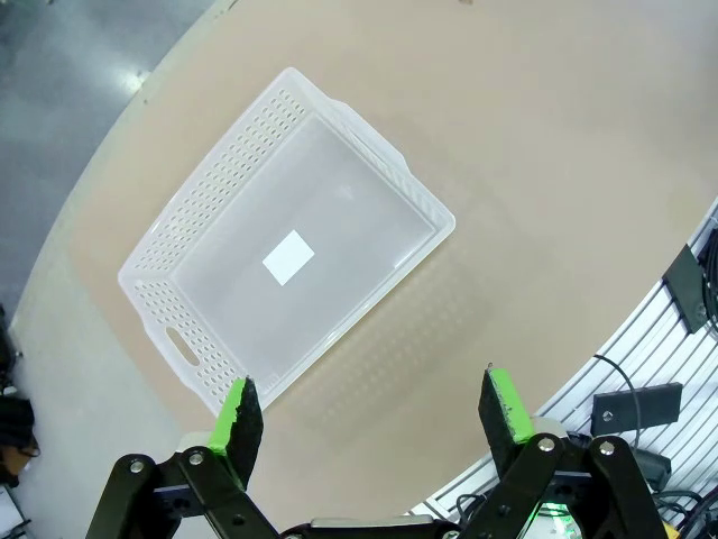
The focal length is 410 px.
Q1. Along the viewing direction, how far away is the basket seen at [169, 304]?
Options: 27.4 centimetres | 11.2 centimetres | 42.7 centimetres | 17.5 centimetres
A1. 42.7 centimetres

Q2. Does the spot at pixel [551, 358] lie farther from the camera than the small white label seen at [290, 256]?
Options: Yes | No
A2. No

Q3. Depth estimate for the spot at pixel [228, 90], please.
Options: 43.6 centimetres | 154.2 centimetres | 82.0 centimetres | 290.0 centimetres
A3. 43.6 centimetres

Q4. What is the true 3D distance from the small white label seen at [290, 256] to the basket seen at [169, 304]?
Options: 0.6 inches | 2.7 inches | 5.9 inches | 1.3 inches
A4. 5.9 inches

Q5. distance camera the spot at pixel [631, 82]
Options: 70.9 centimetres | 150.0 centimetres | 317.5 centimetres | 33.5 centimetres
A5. 33.5 centimetres

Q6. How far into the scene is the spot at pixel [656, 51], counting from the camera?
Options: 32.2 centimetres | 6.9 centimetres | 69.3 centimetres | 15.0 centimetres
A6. 32.2 centimetres

